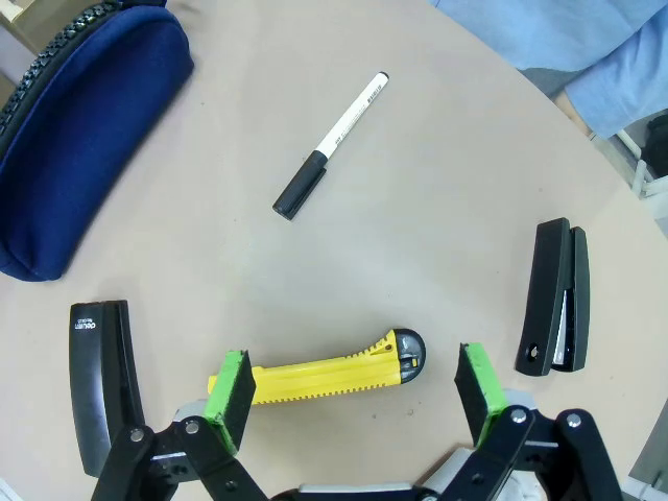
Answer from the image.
The surface at 104,69 and the surface at 171,128: how much farther off is the second one (cm)? A rough figure will do.
By about 7 cm.
What's the depth to the surface at 534,102 (cm)? A rough figure will do.
Estimated at 29 cm.
how far is it the surface at 79,210 to the surface at 534,102
Answer in cm. A rough figure will do.
I get 39 cm.
10 cm — is the surface at 168,253 closer than that to the camera?
No.
Give me the range from the camera to the surface at 204,168. Answer in cm. A rough figure will do.
The surface at 204,168 sits about 25 cm away.
